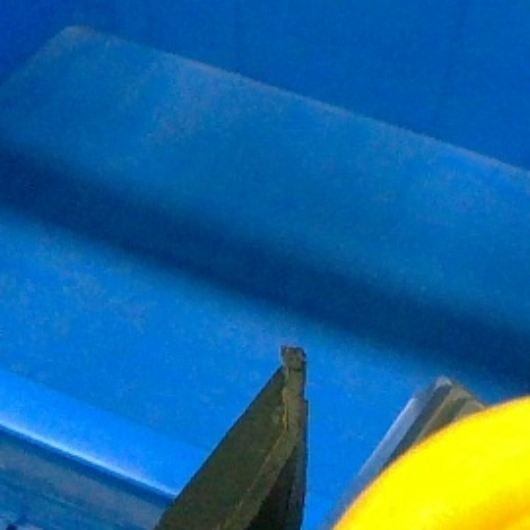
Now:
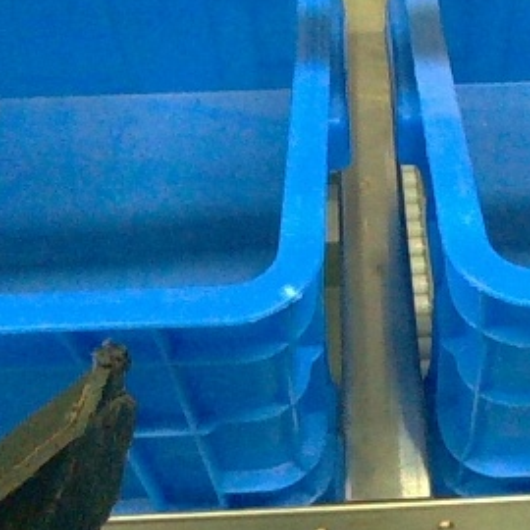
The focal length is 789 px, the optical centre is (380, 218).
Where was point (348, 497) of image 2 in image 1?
out of view
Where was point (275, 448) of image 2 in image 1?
out of view
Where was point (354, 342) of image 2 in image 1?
out of view
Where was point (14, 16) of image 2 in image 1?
[352, 25]
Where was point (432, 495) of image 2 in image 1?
out of view
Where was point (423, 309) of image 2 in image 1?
out of view
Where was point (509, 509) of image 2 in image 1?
out of view
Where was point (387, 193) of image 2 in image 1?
out of view
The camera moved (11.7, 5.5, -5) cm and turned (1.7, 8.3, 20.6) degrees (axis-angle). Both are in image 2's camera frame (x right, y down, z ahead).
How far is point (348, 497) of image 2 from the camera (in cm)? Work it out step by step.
Match in image 1: out of view, so can't triangulate
Depth by eye ≈ 34.7 cm
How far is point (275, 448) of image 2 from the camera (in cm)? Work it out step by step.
Match in image 1: out of view, so can't triangulate
Depth by eye ≈ 32.4 cm
